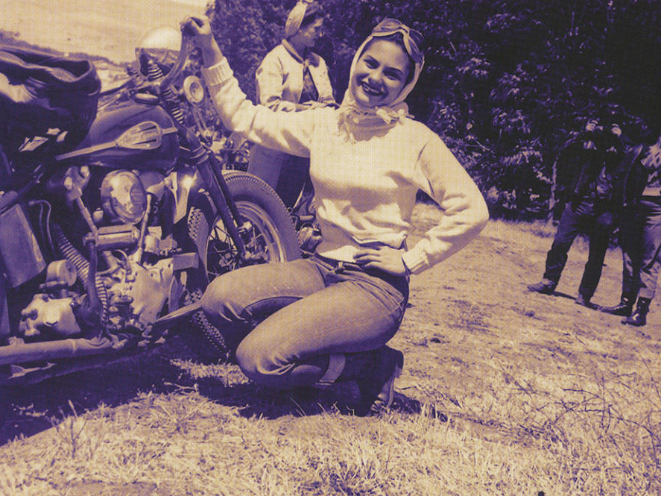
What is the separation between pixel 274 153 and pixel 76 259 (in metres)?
2.34

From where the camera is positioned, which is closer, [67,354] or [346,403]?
[67,354]

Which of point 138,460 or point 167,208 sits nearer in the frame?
point 138,460

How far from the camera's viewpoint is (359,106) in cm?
283

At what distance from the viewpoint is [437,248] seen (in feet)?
8.95

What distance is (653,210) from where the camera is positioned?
20.7ft

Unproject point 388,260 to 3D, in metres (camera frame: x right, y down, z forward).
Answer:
(0.25, 0.05, 2.77)

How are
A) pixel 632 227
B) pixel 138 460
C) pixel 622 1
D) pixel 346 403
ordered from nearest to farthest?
pixel 138 460
pixel 346 403
pixel 632 227
pixel 622 1

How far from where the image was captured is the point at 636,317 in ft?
20.5

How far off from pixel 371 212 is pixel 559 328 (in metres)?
3.30

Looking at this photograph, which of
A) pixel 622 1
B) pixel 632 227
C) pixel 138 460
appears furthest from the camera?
pixel 622 1

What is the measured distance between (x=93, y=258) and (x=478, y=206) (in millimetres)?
1644

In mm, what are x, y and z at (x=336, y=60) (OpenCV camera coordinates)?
(170, -5314, 18108)

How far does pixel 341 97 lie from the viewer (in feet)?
68.6

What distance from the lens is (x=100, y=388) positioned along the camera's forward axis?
3.33 meters

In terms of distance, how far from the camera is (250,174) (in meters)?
4.01

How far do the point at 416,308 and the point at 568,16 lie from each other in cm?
912

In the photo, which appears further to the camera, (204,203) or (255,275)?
(204,203)

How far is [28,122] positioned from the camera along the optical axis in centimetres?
256

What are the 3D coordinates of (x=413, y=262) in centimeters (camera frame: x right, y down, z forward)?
(36, 6, 276)

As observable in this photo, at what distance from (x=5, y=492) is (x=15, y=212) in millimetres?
1050

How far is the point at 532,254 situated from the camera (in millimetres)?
10136

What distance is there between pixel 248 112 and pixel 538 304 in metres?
4.46
